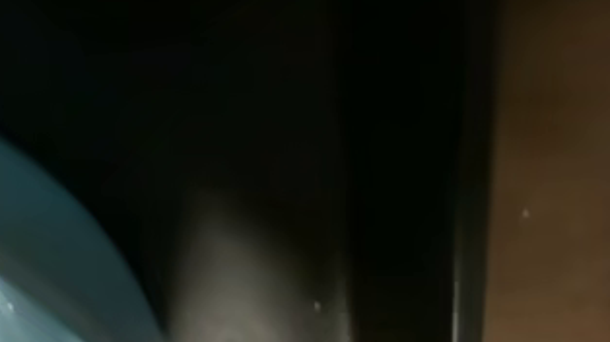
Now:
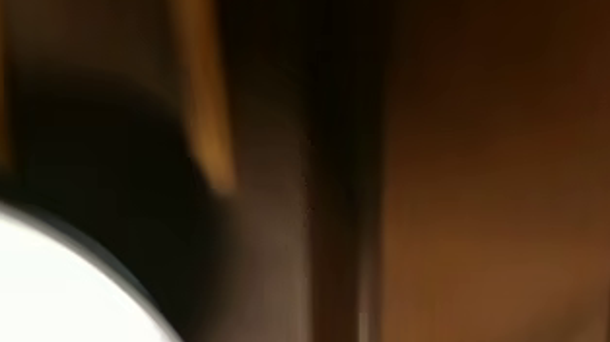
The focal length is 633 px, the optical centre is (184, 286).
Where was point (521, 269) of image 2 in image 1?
out of view
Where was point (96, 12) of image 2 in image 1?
out of view
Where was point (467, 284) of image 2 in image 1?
out of view
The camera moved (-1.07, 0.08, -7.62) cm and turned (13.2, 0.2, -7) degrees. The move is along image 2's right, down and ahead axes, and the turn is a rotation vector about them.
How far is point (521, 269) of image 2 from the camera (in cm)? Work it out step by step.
Match in image 1: out of view, so can't triangulate
Estimated depth ~ 16.5 cm
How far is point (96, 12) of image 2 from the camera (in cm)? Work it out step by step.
Match in image 1: out of view, so can't triangulate
Estimated depth ~ 14.8 cm
